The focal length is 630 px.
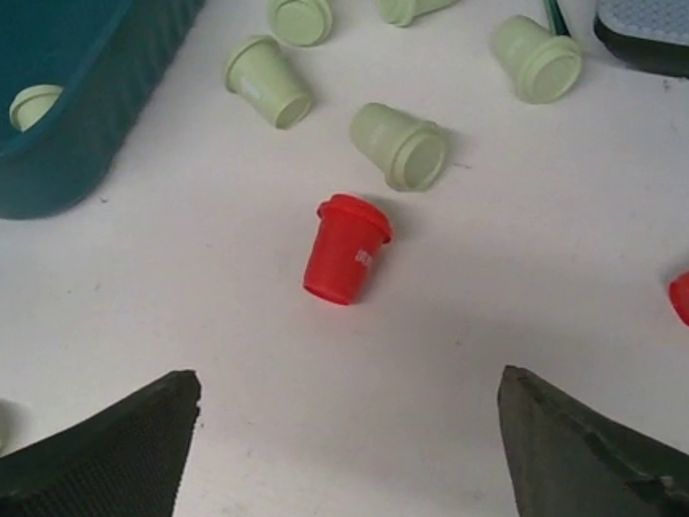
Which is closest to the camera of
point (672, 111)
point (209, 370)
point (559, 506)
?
point (559, 506)

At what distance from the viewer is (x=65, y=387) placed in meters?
0.274

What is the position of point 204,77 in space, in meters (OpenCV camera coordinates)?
(-0.078, -0.100, 0.362)

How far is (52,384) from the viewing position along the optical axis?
0.902 feet

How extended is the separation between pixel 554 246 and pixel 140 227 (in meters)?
0.202

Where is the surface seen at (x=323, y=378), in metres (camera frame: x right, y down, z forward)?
(-0.009, 0.053, 0.275)

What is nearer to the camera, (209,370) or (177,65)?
(209,370)

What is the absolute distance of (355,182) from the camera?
1.065ft

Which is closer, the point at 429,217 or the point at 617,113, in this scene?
the point at 429,217

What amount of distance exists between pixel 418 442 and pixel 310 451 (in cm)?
4.5

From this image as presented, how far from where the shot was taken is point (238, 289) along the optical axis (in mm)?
295

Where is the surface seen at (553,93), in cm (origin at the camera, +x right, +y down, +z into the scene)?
(11.0, -8.6, 33.9)

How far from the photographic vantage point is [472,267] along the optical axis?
29.9cm

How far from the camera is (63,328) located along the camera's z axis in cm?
28.8

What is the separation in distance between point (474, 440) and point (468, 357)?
0.122 ft

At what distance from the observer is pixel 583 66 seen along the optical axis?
35.6 cm

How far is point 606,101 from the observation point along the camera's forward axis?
343 millimetres

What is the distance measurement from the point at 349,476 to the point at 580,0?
0.985ft

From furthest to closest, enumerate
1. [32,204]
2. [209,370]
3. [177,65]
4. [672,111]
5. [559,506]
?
[177,65] > [672,111] > [32,204] > [209,370] > [559,506]

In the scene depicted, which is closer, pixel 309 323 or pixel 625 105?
pixel 309 323

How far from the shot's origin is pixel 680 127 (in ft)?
1.094

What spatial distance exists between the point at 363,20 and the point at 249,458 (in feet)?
0.845

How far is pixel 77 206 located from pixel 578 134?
10.25 inches
